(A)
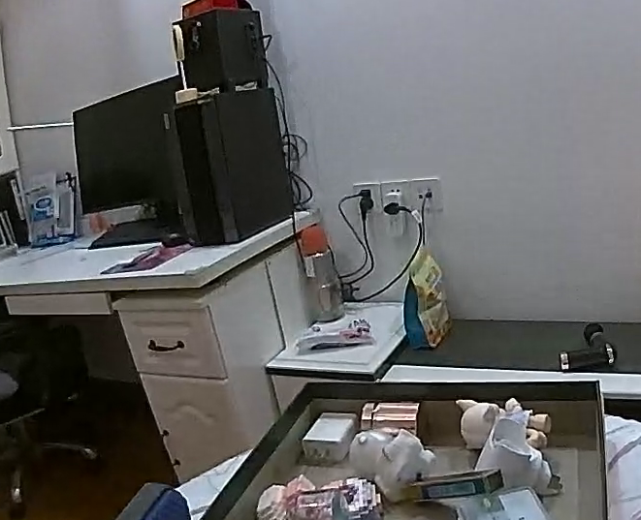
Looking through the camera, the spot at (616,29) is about 122 centimeters away.
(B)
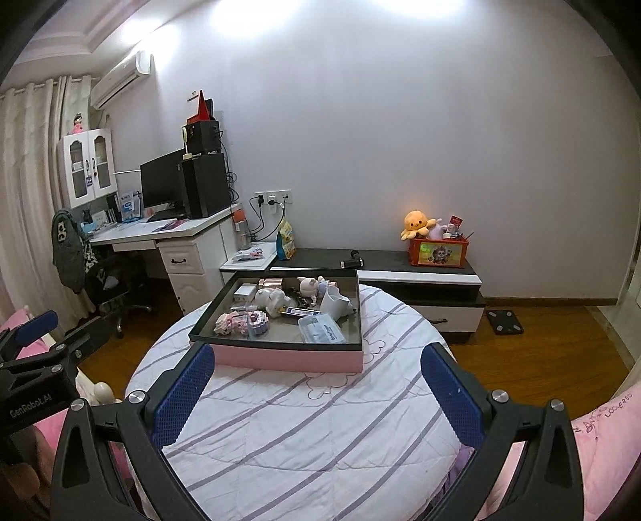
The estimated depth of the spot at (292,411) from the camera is 30 centimeters.
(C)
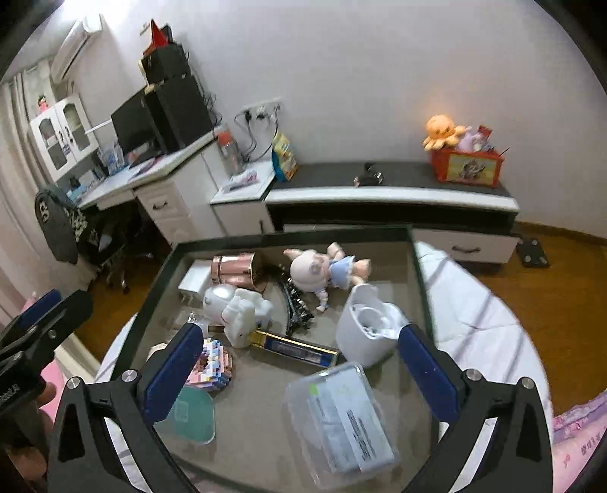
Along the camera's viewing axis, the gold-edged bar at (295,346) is 19 centimeters out.
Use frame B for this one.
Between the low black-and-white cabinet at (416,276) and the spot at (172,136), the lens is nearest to the low black-and-white cabinet at (416,276).
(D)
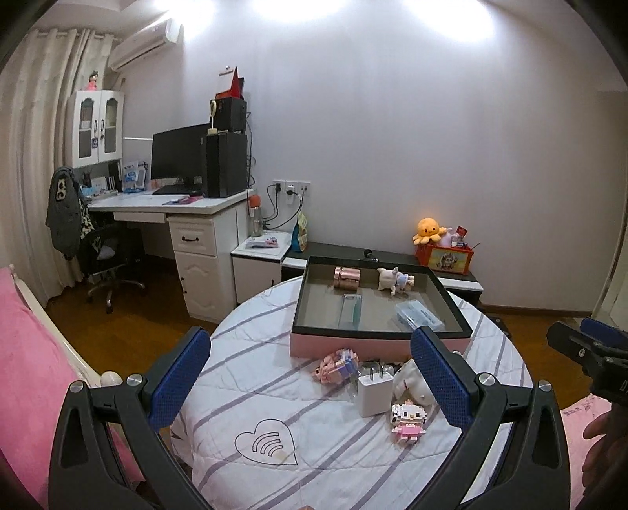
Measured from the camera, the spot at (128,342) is 111 centimeters away.
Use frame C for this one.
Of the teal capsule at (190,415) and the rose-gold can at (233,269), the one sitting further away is the rose-gold can.
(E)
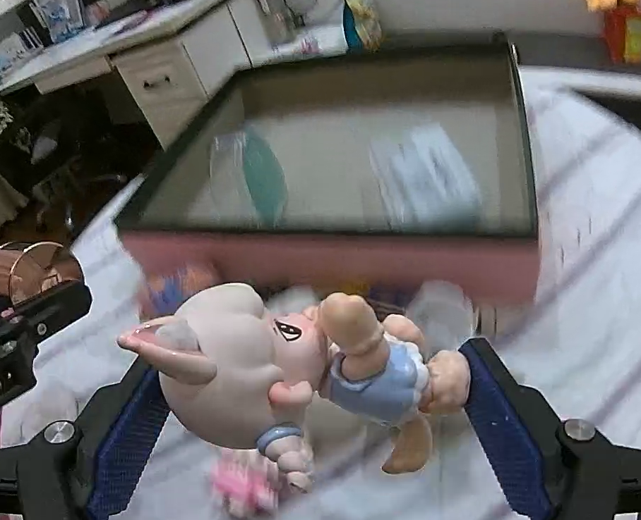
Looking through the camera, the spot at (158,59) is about 109 centimeters away.
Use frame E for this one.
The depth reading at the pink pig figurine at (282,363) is 9 centimeters.
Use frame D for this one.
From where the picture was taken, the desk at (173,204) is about 115 centimeters away.
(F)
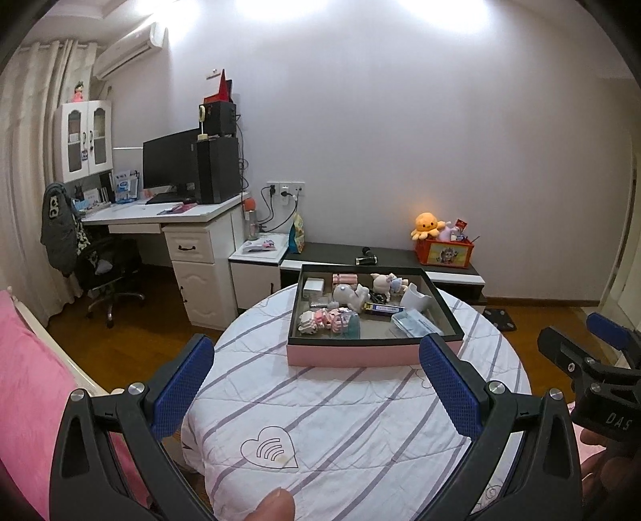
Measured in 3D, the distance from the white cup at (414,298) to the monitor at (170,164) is 166 centimeters.
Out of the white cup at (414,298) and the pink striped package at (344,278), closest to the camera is the white cup.
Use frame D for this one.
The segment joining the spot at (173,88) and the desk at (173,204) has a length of 113 centimeters.
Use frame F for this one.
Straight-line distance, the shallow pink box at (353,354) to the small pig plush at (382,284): 21 centimeters.
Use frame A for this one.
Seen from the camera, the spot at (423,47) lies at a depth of 146 centimeters.
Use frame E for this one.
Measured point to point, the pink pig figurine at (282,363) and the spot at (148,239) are 23 centimeters apart.
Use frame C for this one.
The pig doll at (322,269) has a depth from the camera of 21 centimeters.
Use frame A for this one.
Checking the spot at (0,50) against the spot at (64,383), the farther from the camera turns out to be the spot at (0,50).
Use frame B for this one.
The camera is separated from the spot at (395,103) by 111 centimeters.
